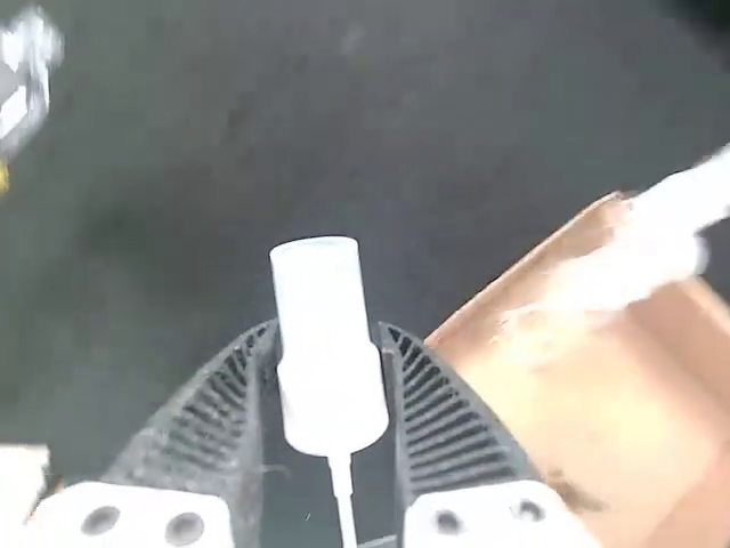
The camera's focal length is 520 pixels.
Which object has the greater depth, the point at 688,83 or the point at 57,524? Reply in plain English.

The point at 688,83 lies farther out.

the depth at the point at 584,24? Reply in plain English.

Depth: 39.2 cm.

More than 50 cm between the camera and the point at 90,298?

No.

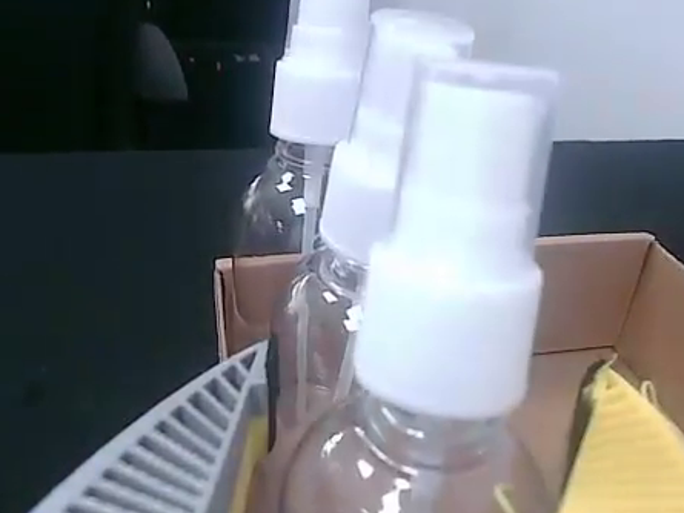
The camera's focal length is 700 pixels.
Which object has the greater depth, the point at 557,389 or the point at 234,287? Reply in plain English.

The point at 557,389 lies farther out.

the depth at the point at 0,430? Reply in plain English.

Depth: 23.8 cm.

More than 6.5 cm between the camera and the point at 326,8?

Yes.

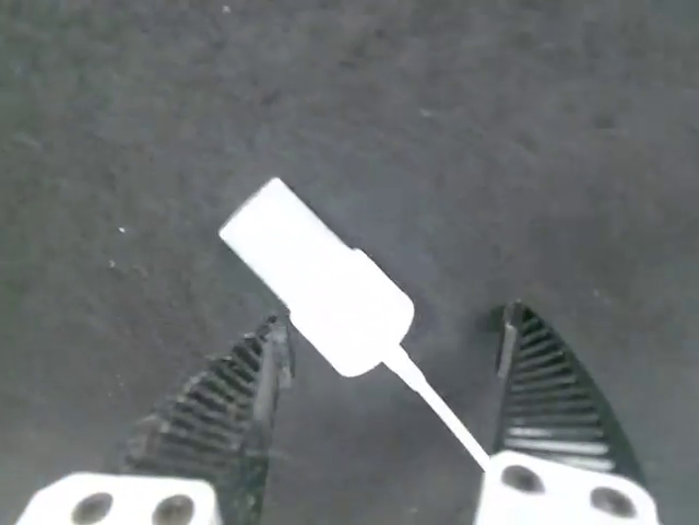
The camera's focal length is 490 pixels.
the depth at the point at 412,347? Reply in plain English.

Depth: 13.6 cm.

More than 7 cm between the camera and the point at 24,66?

Yes.

